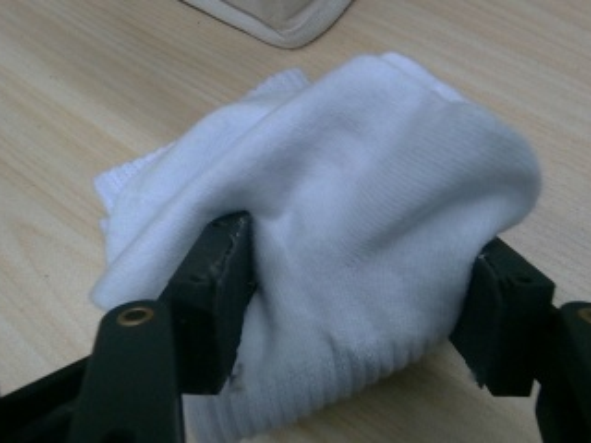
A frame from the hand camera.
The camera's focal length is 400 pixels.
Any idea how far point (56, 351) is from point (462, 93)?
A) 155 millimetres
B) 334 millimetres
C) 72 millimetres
A)
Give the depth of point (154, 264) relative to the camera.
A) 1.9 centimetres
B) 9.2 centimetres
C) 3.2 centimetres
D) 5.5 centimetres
B)
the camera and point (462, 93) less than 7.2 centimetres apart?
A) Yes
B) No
B)
